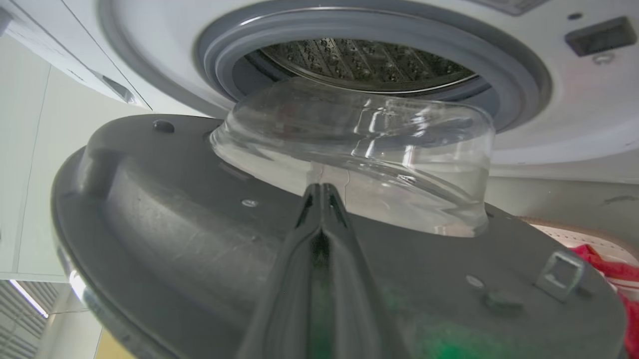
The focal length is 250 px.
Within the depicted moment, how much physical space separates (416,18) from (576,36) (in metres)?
0.089

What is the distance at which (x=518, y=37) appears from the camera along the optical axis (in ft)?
0.468

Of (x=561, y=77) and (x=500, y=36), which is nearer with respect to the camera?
(x=500, y=36)

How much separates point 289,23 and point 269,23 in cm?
1.4

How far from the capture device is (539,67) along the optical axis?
0.546 feet

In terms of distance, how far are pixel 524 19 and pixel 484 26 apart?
19mm

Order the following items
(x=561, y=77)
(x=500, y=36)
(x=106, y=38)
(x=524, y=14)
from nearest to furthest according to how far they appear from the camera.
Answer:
(x=524, y=14) < (x=500, y=36) < (x=561, y=77) < (x=106, y=38)

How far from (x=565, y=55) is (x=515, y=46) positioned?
3.2cm

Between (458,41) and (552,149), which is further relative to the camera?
(552,149)

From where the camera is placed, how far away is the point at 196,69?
0.878 ft

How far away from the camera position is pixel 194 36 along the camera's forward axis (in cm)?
19.8

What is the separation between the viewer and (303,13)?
5.96 inches

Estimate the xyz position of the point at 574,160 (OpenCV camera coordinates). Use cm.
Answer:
(34.7, -2.0, 31.6)

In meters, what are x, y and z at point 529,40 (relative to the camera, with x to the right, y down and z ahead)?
(0.129, -0.082, 0.143)

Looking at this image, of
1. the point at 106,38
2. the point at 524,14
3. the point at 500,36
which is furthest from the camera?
the point at 106,38

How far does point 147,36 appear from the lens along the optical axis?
0.209 meters

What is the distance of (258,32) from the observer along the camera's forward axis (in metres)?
0.174

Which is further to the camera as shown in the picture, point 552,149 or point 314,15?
point 552,149

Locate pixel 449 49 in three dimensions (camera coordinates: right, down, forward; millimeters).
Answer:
(89, -85, 163)

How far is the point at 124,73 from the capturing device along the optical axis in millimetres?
282

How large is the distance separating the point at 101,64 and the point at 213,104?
0.140m

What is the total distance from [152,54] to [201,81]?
6.3 centimetres

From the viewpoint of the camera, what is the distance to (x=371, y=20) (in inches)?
5.88
